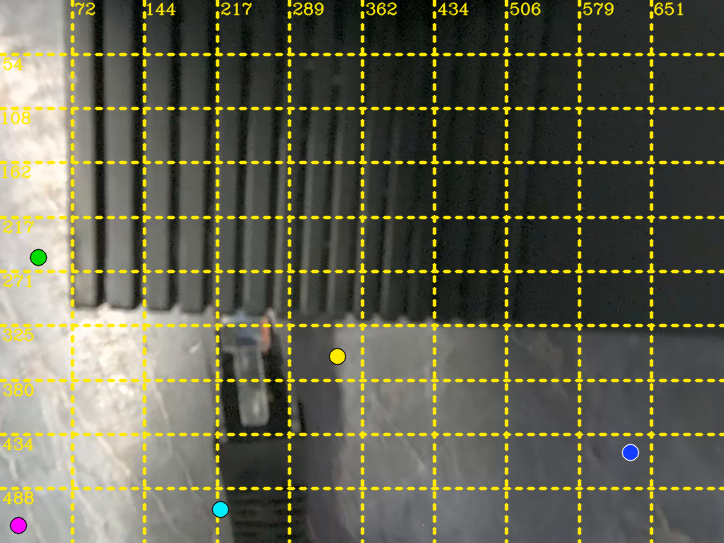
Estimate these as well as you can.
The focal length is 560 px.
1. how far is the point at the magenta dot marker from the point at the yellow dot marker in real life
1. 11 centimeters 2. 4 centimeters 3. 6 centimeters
3.
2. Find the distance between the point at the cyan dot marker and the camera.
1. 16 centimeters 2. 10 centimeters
2.
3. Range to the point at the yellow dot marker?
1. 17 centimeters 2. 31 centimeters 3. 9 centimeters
3.
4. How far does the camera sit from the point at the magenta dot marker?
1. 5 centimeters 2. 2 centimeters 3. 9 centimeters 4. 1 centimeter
3.
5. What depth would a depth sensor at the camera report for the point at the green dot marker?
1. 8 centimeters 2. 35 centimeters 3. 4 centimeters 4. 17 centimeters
1.
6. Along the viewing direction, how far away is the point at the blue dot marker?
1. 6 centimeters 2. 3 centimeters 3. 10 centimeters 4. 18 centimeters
3.
